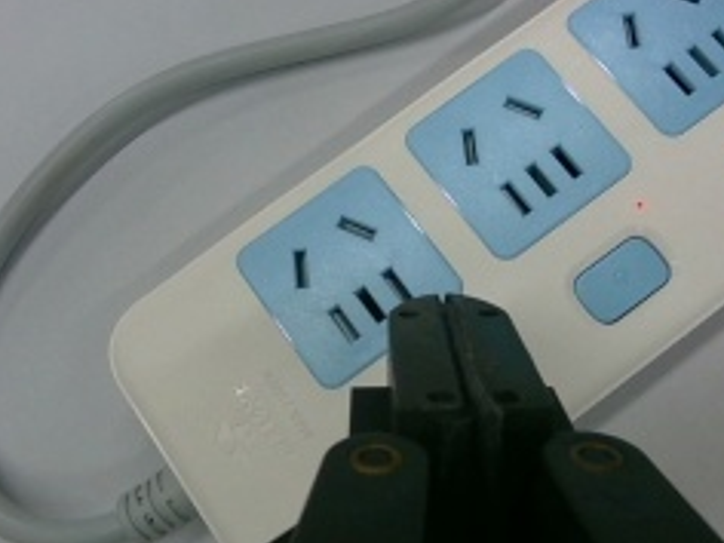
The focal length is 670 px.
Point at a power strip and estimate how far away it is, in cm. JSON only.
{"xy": [722, 243], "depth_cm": 13.0}
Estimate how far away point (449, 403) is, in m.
0.077
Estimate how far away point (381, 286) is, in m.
0.132
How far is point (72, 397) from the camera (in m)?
0.161
